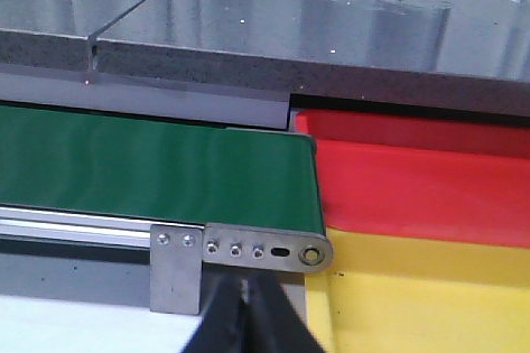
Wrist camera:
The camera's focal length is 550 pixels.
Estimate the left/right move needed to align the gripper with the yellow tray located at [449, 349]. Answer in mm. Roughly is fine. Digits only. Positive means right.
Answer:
126
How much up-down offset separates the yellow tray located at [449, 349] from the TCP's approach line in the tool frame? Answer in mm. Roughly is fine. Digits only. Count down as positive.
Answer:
162
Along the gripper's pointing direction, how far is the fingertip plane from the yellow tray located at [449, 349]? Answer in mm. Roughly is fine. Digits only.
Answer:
194
